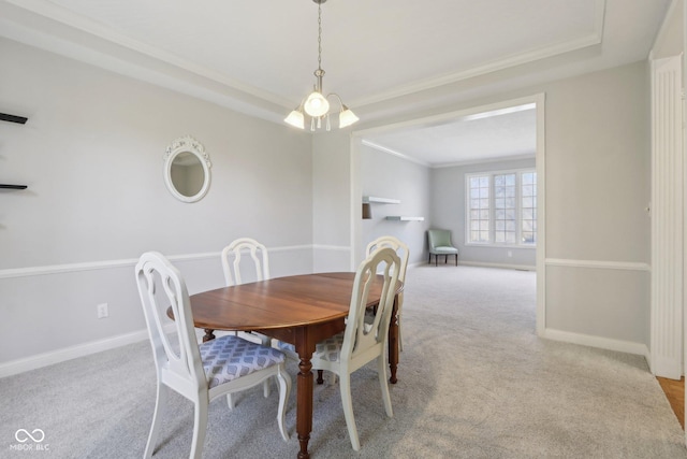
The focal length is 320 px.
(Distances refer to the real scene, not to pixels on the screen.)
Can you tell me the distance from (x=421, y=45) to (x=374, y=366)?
8.57ft

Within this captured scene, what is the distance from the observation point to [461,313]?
3.82 m

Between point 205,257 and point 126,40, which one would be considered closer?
point 126,40

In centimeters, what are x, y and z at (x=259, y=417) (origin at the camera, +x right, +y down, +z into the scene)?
(-47, 106, 180)

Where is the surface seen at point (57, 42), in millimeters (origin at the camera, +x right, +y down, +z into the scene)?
(-2069, -1351, 2311)

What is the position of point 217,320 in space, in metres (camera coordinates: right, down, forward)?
(-0.56, 0.41, 1.42)

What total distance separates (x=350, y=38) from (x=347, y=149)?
1.79 meters

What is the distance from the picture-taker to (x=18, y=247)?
2334 millimetres

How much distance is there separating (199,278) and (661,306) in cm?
396

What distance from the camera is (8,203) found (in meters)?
2.29

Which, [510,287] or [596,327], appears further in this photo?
[510,287]

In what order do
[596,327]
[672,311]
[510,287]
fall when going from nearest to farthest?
1. [672,311]
2. [596,327]
3. [510,287]

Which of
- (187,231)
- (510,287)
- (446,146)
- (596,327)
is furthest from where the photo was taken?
(446,146)

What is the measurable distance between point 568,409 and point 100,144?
3880 millimetres

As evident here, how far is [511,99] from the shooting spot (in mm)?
3098

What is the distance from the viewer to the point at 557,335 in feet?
9.62

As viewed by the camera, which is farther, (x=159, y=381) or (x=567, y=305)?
(x=567, y=305)

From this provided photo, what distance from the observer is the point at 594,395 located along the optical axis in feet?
6.63

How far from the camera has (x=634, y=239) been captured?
261 centimetres

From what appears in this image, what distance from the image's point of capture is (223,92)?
3262 mm

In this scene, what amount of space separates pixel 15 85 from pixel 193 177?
4.57ft

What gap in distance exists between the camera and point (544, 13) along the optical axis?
2.25 m

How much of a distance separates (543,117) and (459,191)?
513 cm
